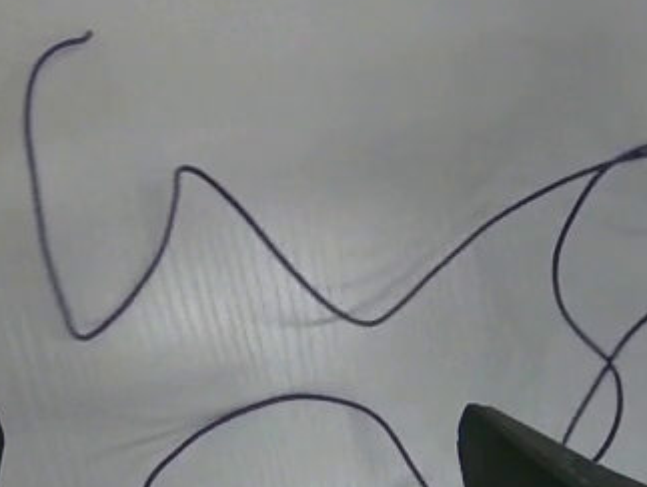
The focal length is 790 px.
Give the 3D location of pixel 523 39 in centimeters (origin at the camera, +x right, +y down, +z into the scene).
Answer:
(7.0, -7.2, 30.0)

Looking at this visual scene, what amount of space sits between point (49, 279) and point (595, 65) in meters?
0.211

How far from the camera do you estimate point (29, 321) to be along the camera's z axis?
0.239 metres

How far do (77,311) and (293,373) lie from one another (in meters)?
0.075

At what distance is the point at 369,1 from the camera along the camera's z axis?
0.930ft

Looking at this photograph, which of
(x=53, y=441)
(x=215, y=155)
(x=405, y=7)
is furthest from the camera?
(x=405, y=7)

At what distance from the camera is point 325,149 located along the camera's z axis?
10.78 inches

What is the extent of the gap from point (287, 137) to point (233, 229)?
0.036 metres

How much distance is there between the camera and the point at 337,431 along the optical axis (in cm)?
26.6

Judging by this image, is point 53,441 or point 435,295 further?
point 435,295

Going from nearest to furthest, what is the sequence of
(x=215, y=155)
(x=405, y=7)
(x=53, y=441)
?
(x=53, y=441)
(x=215, y=155)
(x=405, y=7)

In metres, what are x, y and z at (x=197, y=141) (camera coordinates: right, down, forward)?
(-0.042, -0.033, 0.261)

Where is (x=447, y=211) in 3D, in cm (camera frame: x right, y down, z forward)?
(4.3, -1.1, 28.5)

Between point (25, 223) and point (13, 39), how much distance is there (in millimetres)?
58

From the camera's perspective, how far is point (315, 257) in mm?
269

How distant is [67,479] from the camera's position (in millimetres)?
238

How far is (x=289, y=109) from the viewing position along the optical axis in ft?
0.890

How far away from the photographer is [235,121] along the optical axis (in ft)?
0.871

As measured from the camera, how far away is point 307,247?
26.9 centimetres

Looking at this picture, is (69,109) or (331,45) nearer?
(69,109)

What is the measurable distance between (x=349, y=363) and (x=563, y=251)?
3.57 inches

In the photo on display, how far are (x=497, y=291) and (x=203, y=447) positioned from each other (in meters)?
0.118
